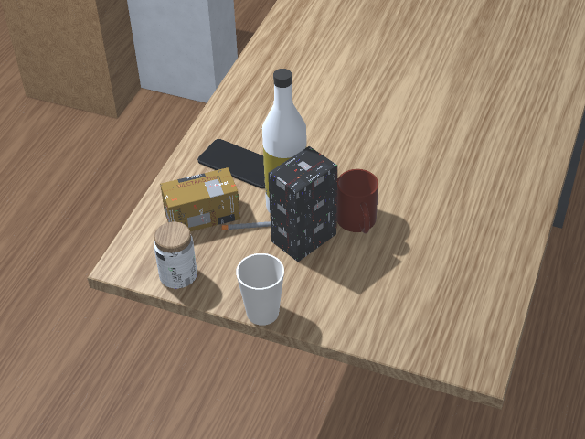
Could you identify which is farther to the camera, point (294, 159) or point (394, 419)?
point (394, 419)

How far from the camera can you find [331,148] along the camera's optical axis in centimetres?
196.6

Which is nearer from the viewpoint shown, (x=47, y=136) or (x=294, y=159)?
(x=294, y=159)

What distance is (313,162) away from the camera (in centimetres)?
168.9

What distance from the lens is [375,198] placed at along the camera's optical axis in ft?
5.810

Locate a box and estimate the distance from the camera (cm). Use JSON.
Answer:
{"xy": [201, 199], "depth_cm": 177.0}

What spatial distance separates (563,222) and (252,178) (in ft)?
4.174

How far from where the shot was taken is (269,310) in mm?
1635

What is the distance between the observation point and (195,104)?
3.281m

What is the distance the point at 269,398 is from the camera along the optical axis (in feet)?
8.148

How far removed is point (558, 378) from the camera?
250.9cm

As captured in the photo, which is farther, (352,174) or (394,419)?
(394,419)

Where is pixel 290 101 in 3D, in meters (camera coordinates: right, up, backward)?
(-0.004, 0.197, -1.673)

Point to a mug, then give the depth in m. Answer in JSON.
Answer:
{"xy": [356, 208], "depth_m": 1.764}

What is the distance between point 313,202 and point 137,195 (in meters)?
1.391

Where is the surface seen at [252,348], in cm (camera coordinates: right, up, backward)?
(-10.2, -33.3, -259.0)

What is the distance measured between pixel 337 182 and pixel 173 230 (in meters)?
0.307

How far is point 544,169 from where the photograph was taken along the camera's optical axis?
1.913 meters

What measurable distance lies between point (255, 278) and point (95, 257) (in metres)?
1.256
